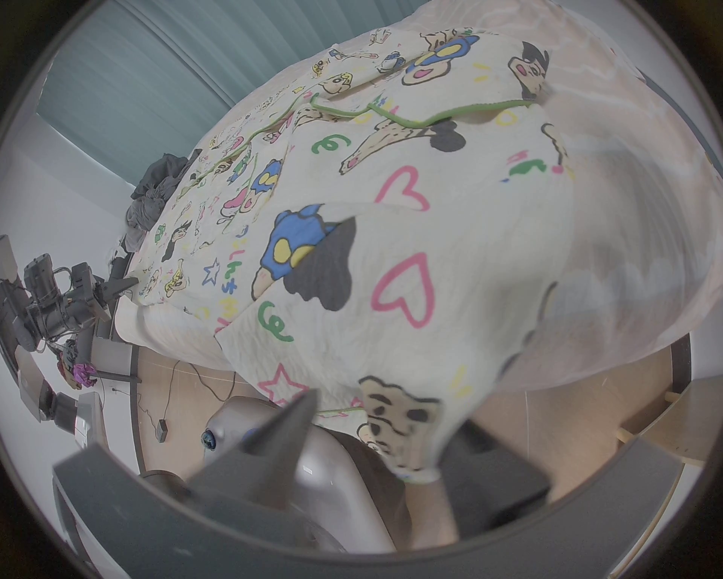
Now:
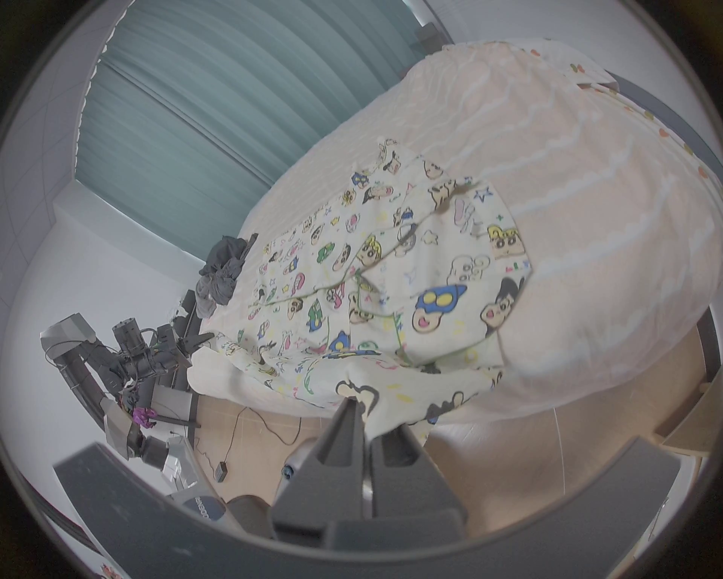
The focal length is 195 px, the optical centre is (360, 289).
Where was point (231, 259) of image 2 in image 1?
[166, 178]
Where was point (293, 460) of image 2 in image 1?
[214, 424]
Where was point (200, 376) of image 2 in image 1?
[121, 319]
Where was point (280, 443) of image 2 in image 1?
[214, 399]
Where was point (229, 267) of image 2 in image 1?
[163, 187]
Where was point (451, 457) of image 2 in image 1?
hidden
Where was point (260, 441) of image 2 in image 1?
[195, 397]
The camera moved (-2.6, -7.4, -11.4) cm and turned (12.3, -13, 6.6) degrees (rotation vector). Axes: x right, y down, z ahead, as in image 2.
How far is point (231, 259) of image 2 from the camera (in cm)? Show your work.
Same point in image 1: (166, 178)
Lens distortion: too large to triangulate
Depth: about 81.9 cm
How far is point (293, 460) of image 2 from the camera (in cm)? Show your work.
Same point in image 1: (214, 424)
Lens distortion: too large to triangulate
Depth: about 39.8 cm
